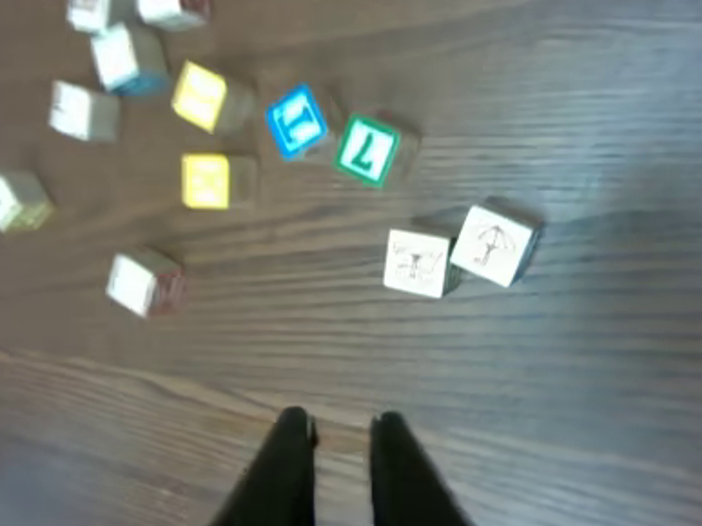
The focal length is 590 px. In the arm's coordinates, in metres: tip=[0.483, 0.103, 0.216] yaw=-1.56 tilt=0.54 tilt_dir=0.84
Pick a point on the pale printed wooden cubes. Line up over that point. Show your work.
Pale printed wooden cubes: pixel (496, 245)
Spot straight below the gripper: (535, 267)
Gap right in the image: about -0.014 m
Gap up in the image: about 0.013 m
Image right, in the arm's axes = (cos(yaw), sin(yaw)) = (cos(-1.56), sin(-1.56)) = (0.011, -1.000)
Image up, in the arm's axes = (-sin(yaw), cos(yaw)) = (1.000, 0.011)
Move = gap right * image right + gap up * image up = -0.014 * (0.011, -1.000) + 0.013 * (1.000, 0.011) = (0.013, 0.014) m
Goal = tip + move = (0.483, 0.103) + (0.013, 0.014) = (0.496, 0.117) m
Distance to move = sqrt(0.013^2 + 0.014^2) = 0.019 m
Lined up to begin with (within 0.02 m)? 0.019 < 0.02, so yes
